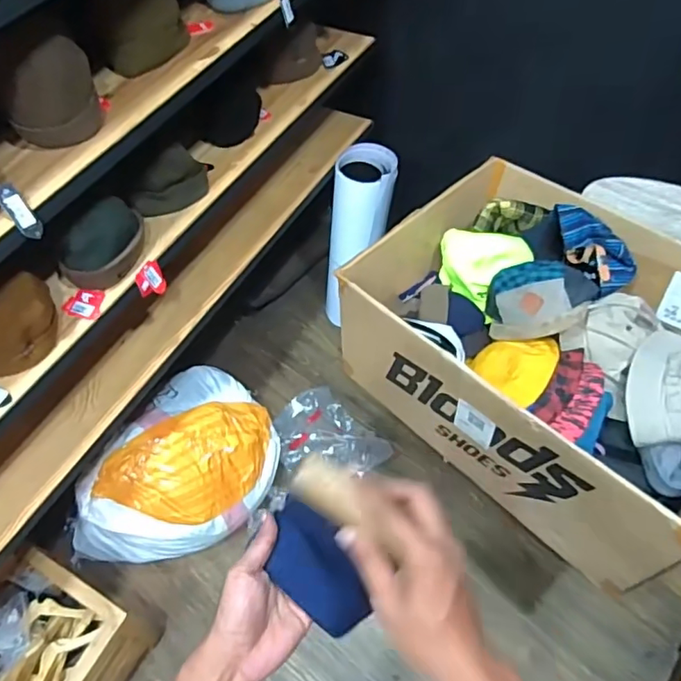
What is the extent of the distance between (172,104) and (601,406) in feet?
2.828

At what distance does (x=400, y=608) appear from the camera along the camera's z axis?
0.397 meters

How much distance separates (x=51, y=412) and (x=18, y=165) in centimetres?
49.0

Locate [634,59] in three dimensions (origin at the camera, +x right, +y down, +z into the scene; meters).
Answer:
(0.560, -0.538, 1.071)

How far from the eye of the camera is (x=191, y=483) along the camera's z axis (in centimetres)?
127.1

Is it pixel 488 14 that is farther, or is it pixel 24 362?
pixel 488 14

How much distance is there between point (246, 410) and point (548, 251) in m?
0.819

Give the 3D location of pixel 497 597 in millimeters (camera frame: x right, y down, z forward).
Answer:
(381, 629, 1351)

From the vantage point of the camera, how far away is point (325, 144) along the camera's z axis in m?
1.446

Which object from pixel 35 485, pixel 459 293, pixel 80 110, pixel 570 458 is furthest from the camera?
pixel 459 293

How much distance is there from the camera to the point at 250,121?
46.31 inches

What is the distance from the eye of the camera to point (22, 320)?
77.9cm

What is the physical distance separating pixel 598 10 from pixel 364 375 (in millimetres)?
857

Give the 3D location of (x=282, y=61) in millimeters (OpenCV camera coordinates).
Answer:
(-124, -591, 1149)

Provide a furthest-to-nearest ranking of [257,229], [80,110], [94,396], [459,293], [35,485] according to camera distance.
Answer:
[257,229]
[459,293]
[94,396]
[35,485]
[80,110]

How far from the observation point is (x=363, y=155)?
141.6 centimetres

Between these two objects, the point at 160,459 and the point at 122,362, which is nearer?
the point at 122,362

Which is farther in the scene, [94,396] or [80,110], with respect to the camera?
[94,396]

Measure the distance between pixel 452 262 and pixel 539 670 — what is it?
37.12 inches

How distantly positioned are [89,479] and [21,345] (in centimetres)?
52.6

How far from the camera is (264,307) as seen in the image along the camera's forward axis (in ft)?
6.391

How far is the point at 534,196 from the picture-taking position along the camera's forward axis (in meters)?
1.220

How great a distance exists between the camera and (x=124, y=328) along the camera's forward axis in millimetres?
1143
